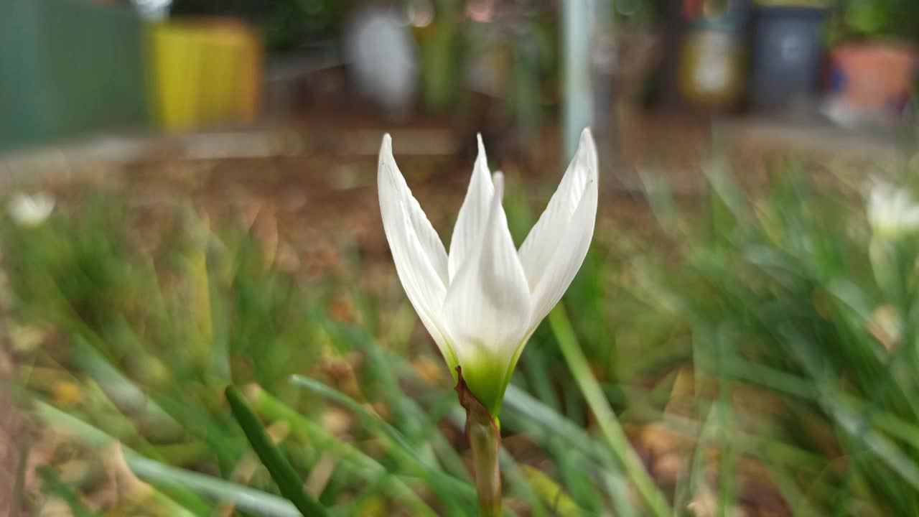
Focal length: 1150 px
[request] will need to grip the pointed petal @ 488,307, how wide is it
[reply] 0.5 inches
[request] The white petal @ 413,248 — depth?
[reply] 6.5 inches
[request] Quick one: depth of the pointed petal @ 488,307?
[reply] 6.4 inches
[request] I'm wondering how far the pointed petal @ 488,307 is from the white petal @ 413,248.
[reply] 0.6 inches
